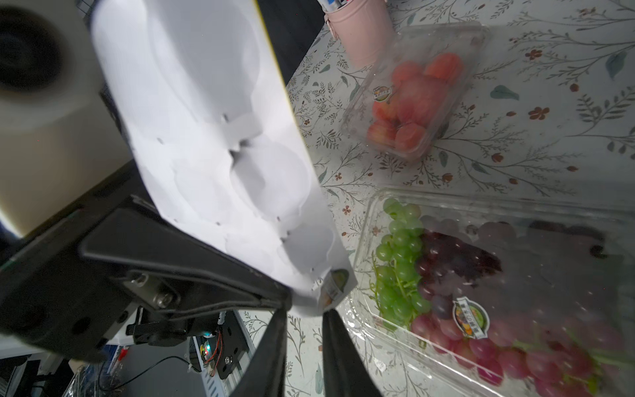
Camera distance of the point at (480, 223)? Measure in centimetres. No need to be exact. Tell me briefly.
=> The depth of the point at (480, 223) is 24 cm.
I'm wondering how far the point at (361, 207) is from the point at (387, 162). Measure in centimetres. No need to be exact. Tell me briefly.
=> The point at (387, 162) and the point at (361, 207) sit about 8 cm from each other.
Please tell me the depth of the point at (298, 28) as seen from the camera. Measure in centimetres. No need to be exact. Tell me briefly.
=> The point at (298, 28) appears at a camera distance of 62 cm.
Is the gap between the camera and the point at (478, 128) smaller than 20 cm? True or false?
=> False.
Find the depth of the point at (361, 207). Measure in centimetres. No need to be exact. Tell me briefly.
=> The estimated depth of the point at (361, 207) from the camera is 34 cm.
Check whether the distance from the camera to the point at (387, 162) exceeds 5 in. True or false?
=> True.
